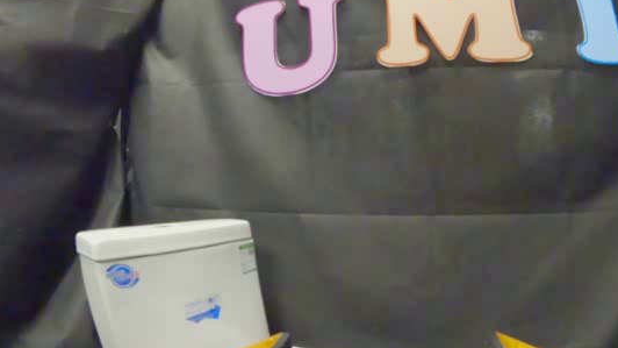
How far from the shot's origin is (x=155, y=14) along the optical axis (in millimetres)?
999

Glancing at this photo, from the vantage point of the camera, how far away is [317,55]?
0.85m

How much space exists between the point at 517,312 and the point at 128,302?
2.475 ft

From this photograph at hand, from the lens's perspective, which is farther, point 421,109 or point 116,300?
point 421,109

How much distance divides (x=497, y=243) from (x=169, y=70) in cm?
97.5

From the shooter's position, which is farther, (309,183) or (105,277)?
(309,183)

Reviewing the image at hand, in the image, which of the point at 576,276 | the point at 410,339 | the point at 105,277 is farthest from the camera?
the point at 410,339

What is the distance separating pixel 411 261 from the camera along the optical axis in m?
0.76

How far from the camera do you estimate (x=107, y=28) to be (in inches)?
33.37

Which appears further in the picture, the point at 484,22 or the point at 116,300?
the point at 484,22

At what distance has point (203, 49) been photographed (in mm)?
969

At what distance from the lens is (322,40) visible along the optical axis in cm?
84.1

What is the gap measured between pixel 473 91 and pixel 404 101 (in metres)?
0.15

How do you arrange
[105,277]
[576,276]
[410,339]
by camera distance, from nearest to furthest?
[105,277] < [576,276] < [410,339]

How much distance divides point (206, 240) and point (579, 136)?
755 millimetres

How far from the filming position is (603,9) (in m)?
0.58

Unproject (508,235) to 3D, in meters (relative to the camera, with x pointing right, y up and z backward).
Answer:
(0.405, -0.145, -0.696)

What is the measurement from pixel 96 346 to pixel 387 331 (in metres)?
0.68

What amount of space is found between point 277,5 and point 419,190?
63.8 cm

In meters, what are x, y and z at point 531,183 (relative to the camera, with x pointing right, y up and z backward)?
(0.448, -0.017, -0.679)

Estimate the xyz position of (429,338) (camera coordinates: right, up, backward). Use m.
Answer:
(0.252, -0.420, -0.744)

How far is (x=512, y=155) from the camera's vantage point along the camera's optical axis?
69.0 cm

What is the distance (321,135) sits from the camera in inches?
33.30
